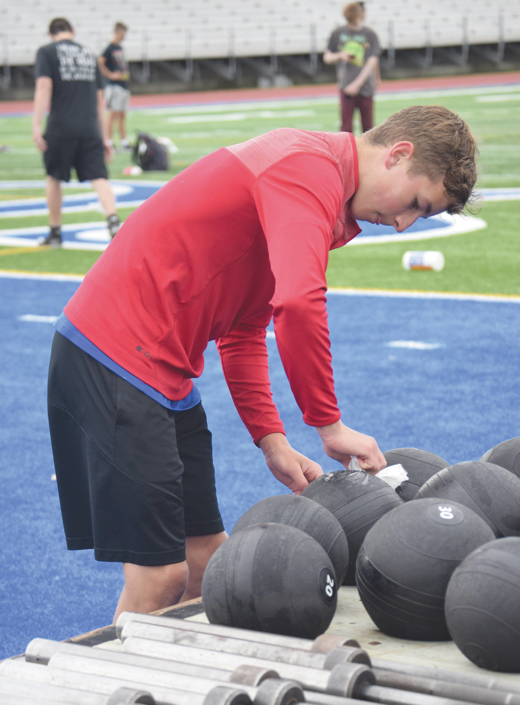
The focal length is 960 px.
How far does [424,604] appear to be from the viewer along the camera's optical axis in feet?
8.55

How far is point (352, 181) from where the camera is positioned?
2871 mm

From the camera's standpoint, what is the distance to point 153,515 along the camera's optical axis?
9.87 ft

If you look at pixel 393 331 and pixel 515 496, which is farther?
pixel 393 331

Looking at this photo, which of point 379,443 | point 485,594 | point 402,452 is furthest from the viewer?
point 379,443

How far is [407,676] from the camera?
7.22 ft

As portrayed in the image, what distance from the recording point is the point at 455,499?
297 centimetres

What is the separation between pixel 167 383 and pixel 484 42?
4888 centimetres

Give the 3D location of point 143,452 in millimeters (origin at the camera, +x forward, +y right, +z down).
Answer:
(3006, -364, 313)

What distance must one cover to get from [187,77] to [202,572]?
4394 centimetres

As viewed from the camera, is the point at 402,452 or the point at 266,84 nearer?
the point at 402,452

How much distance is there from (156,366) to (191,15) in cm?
4920

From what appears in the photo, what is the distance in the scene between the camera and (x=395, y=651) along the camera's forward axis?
2.55 meters

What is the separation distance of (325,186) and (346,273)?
7653 millimetres

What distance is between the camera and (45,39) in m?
44.4

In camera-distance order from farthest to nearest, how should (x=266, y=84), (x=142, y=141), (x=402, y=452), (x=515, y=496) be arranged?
(x=266, y=84), (x=142, y=141), (x=402, y=452), (x=515, y=496)

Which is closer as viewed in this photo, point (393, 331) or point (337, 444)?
point (337, 444)

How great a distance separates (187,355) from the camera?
3107 millimetres

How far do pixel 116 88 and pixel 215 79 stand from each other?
2360 cm

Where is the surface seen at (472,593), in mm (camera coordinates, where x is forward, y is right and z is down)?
(2404, 532, 604)

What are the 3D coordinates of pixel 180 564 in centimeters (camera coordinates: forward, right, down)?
(310, -26, 68)

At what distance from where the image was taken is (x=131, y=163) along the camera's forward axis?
20984 millimetres

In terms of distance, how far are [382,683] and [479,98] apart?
3383 cm
